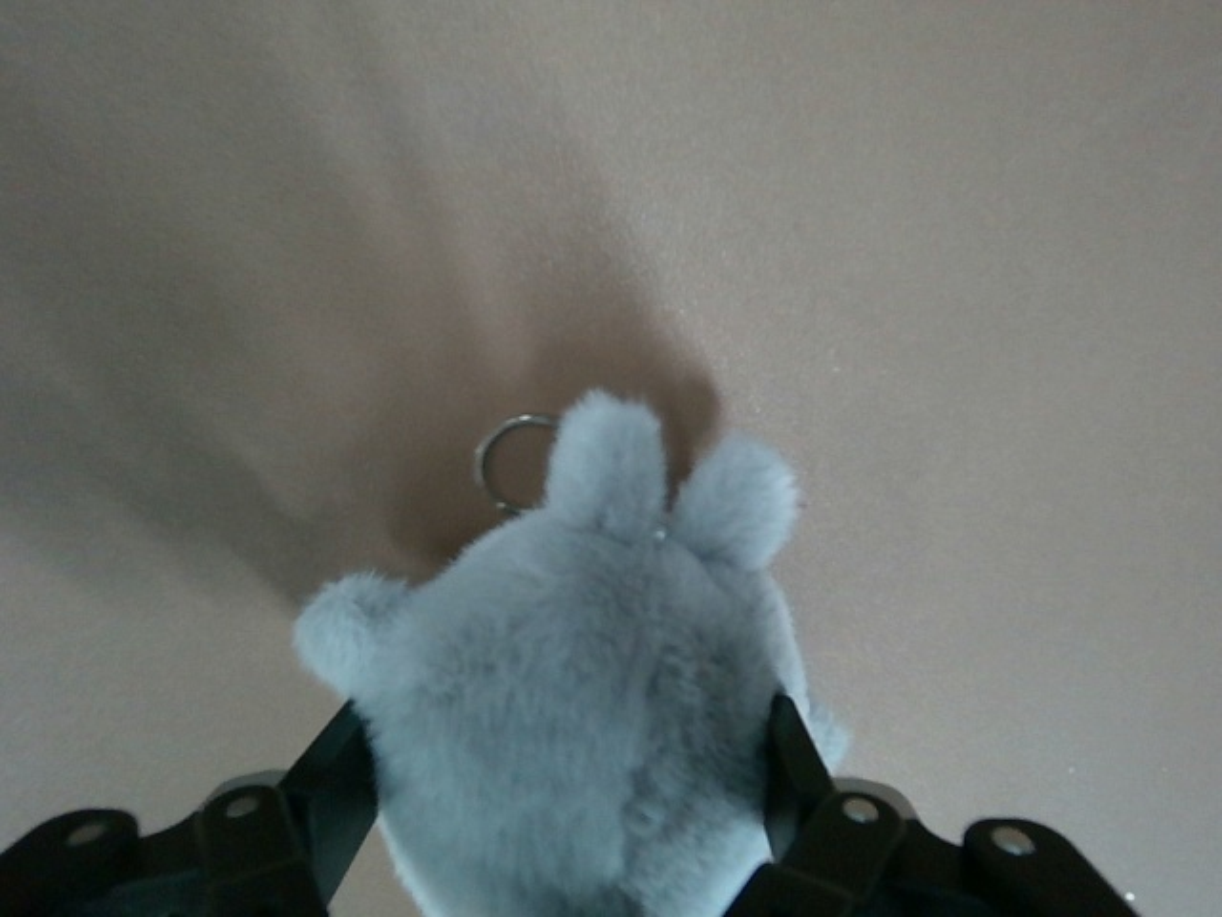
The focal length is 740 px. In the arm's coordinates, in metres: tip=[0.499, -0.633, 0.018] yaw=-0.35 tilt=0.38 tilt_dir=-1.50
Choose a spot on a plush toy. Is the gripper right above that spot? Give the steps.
Plush toy: at (573, 669)
Spot straight below the gripper: (560, 682)
Gap right in the image ≈ 0.000 m
Gap up in the image ≈ 0.040 m
Image right, in the arm's axes = (cos(yaw), sin(yaw)) = (cos(-0.35), sin(-0.35)) = (0.939, -0.343)
Image up, in the arm's axes = (-sin(yaw), cos(yaw)) = (0.343, 0.939)
Move = gap right × image right + gap up × image up = 0.000 × (0.939, -0.343) + 0.040 × (0.343, 0.939) = (0.014, 0.038) m
Goal = tip + move = (0.499, -0.633) + (0.014, 0.038) = (0.513, -0.595) m
Length of the move = √(0.014² + 0.038²) = 0.040 m
Lined up (within 0.02 m)? 0.040 ≥ 0.02, so no
